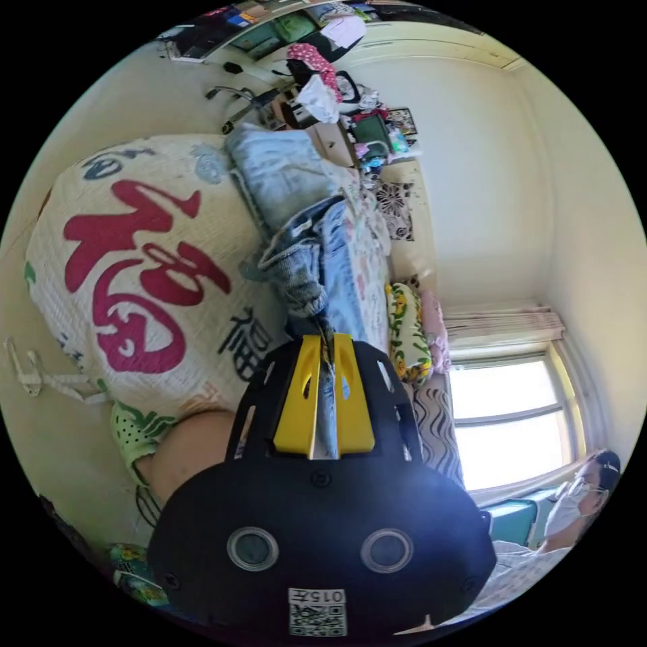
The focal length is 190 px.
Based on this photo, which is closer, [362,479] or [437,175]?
[362,479]

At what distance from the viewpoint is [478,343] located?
1691 millimetres

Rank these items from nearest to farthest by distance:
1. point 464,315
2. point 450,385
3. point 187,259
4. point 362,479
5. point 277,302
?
1. point 362,479
2. point 187,259
3. point 277,302
4. point 450,385
5. point 464,315

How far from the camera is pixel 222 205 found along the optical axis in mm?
190

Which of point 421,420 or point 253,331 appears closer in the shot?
point 253,331

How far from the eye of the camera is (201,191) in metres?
0.157

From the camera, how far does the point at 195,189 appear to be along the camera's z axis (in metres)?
0.149

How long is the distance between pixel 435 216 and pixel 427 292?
0.858 m

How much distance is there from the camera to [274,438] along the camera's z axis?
0.062 m

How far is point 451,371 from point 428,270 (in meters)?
1.192

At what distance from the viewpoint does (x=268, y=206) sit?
9.38 inches

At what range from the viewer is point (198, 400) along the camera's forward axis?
0.584ft

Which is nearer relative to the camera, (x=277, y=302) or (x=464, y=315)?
(x=277, y=302)

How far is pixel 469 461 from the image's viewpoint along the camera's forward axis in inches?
44.36

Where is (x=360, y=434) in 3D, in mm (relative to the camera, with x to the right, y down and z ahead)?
(13, 40, 64)

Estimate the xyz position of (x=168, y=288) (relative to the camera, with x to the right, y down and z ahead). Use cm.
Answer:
(-14.5, -3.8, 13.4)

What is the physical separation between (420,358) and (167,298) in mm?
1510

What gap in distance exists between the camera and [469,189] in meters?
1.306

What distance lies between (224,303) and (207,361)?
71 mm

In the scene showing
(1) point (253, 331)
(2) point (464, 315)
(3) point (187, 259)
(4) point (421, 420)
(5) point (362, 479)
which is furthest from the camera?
(2) point (464, 315)

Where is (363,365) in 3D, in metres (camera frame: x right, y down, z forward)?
(0.019, 0.018, 0.094)

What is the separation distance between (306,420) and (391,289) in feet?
5.282

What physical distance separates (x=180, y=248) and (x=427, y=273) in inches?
95.02
